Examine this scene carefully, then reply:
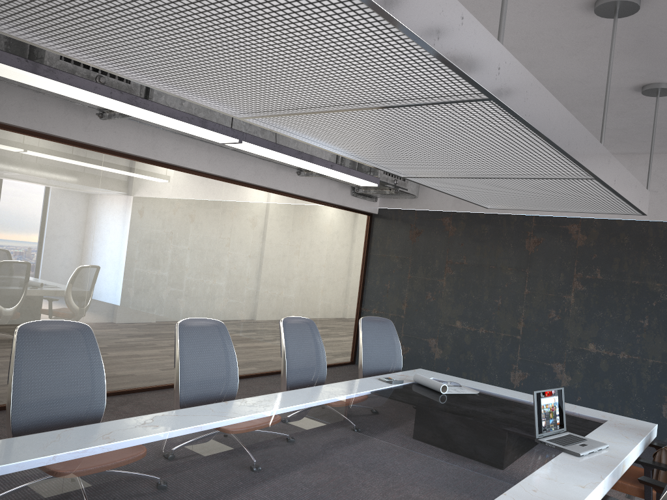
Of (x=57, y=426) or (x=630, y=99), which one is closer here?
(x=57, y=426)

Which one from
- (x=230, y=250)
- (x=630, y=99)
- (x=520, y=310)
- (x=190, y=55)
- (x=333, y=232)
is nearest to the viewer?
(x=190, y=55)

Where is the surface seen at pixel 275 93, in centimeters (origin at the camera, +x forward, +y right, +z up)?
(245, -25, 67)

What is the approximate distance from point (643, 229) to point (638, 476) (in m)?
3.98

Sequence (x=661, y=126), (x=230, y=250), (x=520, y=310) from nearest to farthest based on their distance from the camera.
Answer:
(x=661, y=126) → (x=230, y=250) → (x=520, y=310)

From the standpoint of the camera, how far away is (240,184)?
698 centimetres

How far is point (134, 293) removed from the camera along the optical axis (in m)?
5.98

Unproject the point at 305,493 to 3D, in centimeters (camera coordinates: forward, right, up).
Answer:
(219, -11, -93)

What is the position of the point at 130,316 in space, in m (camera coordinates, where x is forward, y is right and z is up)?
(5.96, -2.10, -0.68)

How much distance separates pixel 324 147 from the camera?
3.46 meters

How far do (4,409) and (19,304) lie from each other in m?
0.91

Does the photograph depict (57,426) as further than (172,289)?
No

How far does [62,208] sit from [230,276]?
224 centimetres

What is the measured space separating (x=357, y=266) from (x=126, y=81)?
5.53 meters

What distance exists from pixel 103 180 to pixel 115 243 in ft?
2.08

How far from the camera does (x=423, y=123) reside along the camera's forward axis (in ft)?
8.74

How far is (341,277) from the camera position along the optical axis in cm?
884

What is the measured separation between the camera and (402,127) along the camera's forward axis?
280cm

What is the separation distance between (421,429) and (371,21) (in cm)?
237

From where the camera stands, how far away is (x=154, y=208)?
6.08 metres

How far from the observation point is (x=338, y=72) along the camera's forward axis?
6.83 feet

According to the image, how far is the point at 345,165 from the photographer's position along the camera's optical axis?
6898 millimetres

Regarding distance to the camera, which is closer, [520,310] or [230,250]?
[230,250]
